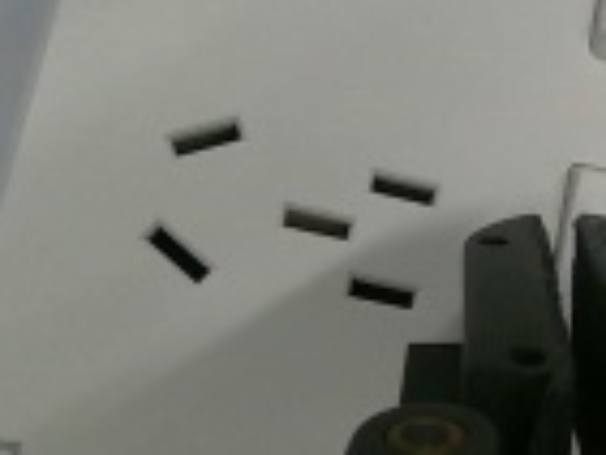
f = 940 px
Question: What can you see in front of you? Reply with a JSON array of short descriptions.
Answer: ["small dark rectangular pieces", "pale flat surface", "black gripper parts", "round black part with a brownish ring", "partial outlines on the pale surface"]

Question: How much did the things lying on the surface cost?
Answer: I can't tell what they cost from a photo.

Question: I want to know how far the strip at pixel 290,49 is from the camera. Reply in plain English.
Answer: Close to 11.5 centimetres.

Question: distance the spot at 165,401 and the spot at 58,36
Reply in plain English.
Answer: I get 4.3 centimetres.

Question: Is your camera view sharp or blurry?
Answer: The view is rather blurry, with soft edges and little fine detail.

